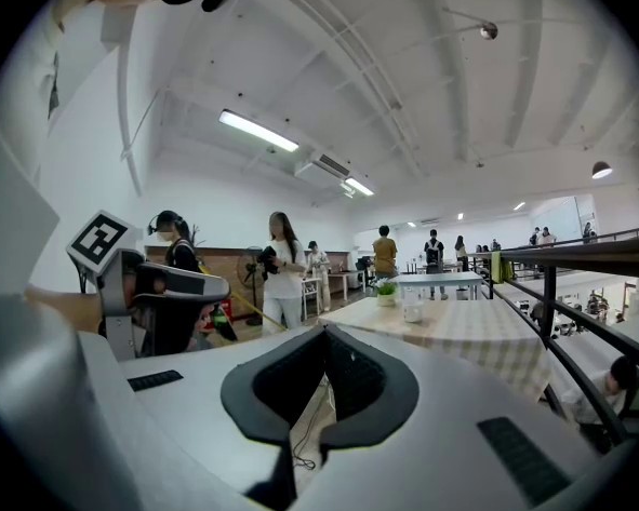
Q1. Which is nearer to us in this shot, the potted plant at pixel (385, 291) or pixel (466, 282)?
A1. The nearer to the camera, of the potted plant at pixel (385, 291) and pixel (466, 282), is the potted plant at pixel (385, 291).

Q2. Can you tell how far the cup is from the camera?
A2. From the lens, the cup is about 0.57 metres away.

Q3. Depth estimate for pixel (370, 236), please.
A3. Along the camera's viewing axis, pixel (370, 236) is 5.11 metres out.

